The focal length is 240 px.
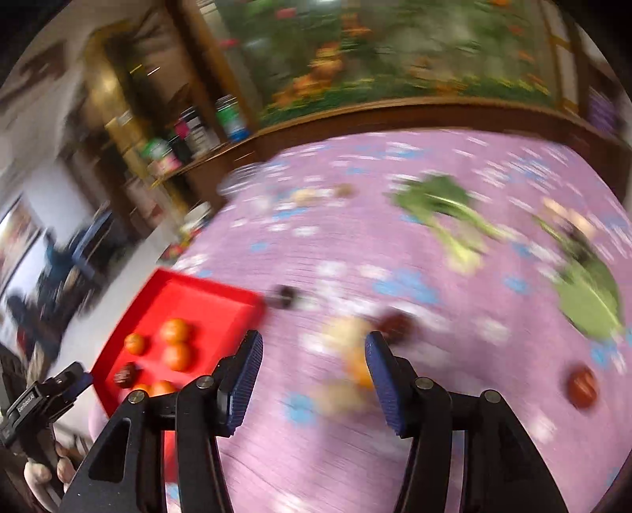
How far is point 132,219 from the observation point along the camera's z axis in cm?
283.2

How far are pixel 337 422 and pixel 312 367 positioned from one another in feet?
0.183

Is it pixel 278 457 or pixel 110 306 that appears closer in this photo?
pixel 278 457

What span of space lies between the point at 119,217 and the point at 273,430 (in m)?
3.976

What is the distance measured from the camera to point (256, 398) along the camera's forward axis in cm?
19.7

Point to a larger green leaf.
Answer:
(588, 304)

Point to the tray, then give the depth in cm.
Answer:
[205,296], 31.3 cm

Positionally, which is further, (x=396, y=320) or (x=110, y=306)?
(x=110, y=306)

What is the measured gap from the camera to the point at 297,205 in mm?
406

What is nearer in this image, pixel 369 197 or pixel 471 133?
pixel 369 197

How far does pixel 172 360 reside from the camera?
22.3 centimetres

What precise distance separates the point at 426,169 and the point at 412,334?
1.017 ft

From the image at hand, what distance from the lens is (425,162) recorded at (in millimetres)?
378

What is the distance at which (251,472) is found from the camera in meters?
0.147

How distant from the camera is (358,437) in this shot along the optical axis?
15.1 centimetres

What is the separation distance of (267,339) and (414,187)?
27.2 centimetres

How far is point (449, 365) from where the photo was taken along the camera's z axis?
6.35 inches

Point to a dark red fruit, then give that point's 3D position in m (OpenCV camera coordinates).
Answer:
(395,325), at (0.062, 0.040, 0.173)

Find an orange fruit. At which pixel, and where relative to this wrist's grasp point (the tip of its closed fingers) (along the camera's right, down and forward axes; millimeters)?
(357, 367), offset (32, 34, 40)

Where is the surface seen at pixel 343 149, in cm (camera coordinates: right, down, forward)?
(7.3, -29.2, 52.1)

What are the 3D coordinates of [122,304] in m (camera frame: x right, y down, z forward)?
(-2.061, 0.351, 2.014)
